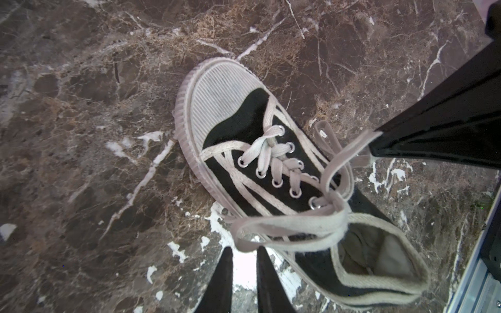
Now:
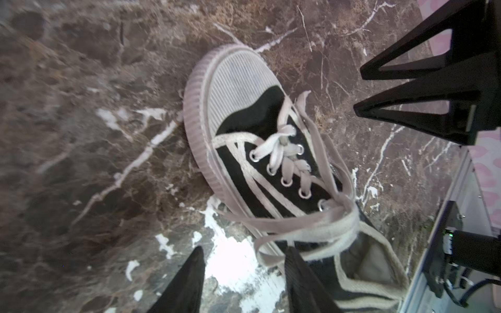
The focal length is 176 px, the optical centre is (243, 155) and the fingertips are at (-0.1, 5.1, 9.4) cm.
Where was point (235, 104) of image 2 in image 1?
[217, 116]
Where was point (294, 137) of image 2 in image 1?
[283, 136]
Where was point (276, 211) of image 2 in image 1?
[269, 213]
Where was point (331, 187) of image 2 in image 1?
[324, 183]
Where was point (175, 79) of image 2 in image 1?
[167, 102]
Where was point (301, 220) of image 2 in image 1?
[286, 221]
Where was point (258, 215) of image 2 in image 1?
[252, 217]
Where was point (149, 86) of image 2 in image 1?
[145, 113]
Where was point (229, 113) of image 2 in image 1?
[213, 126]
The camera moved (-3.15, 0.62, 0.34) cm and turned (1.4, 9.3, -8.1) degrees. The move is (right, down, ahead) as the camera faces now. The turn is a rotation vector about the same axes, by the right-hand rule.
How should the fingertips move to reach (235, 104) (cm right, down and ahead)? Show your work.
Match in image 1: (217, 116)
Lens distortion: small
Without the rotation = (217, 116) rotated by (-1.4, -9.3, 8.1) degrees = (193, 114)
Disparity in x = 193 - 235 = -42 px
Pixels from centre = 193 - 243 = -50 px
Depth = (focal length * move right - pixels from centre * move ahead) / disparity = (176 * (-3.15) - (-50) * 0.34) / (-42) = (-554.4 - (-17)) / (-42) = -537.4 / (-42) = 12.8 cm
Right of the camera ≈ -0.6 cm
Down from the camera ≈ -3.5 cm
Offset = (right, down, depth) - fingertips = (-0.6, -3.5, 12.8) - (-0.1, 5.1, 9.4) = (-0.5, -8.6, 3.4) cm
Would closing now pinch that exact spot? no
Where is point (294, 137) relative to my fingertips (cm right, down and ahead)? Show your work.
Match in image 1: (283, 136)
Lens distortion: small
Without the rotation = (283, 136) rotated by (-1.4, -9.3, 8.1) degrees = (256, 144)
Disparity in x = 256 - 294 = -38 px
Pixels from centre = 256 - 243 = 13 px
Depth = (focal length * move right - pixels from centre * move ahead) / disparity = (176 * (-3.15) - 13 * 0.34) / (-38) = (-554.4 - 4.42) / (-38) = -558.82 / (-38) = 14.7 cm
Right of the camera = (x - centre x) * depth / focal length = (294 - 243) * 14.7 / 176 = 4.3 cm
Down from the camera = (y - centre y) * depth / focal length = (137 - 155) * 14.7 / 176 = -1.5 cm
Offset = (right, down, depth) - fingertips = (4.3, -1.5, 14.7) - (-0.1, 5.1, 9.4) = (4.4, -6.6, 5.3) cm
Would closing now pinch that exact spot? no
